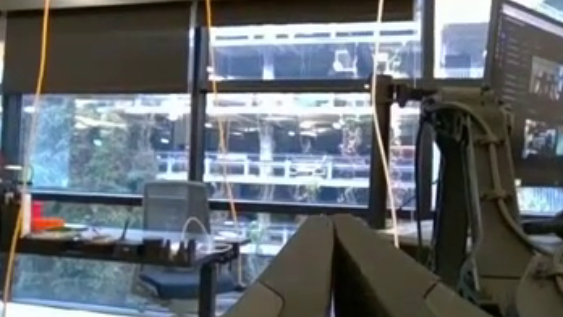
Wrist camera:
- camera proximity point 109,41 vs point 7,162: Point 7,162
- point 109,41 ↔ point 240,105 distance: 0.95 metres
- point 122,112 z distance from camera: 3.35 metres
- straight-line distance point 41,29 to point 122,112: 0.78 metres
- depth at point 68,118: 3.42 metres
